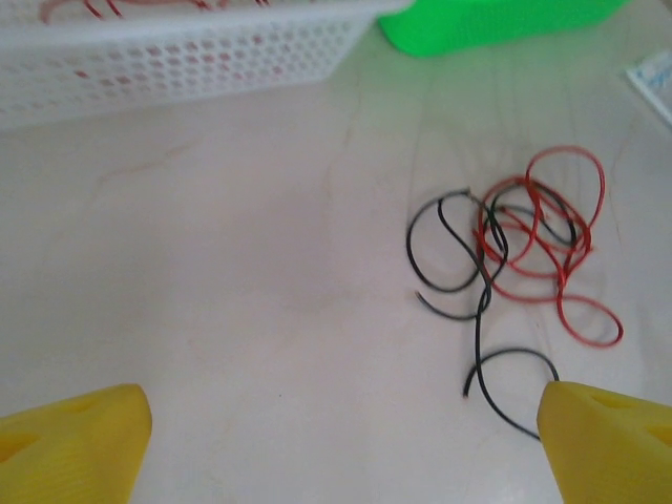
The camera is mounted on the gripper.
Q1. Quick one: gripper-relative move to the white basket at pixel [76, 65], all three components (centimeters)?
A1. Left: 14.3 cm / up: 6.7 cm / forward: 17.1 cm

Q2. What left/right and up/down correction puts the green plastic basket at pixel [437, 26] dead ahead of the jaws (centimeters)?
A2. Right: 7.9 cm / up: 9.2 cm

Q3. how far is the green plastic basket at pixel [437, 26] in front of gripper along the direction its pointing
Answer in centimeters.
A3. Roughly 31.4 cm

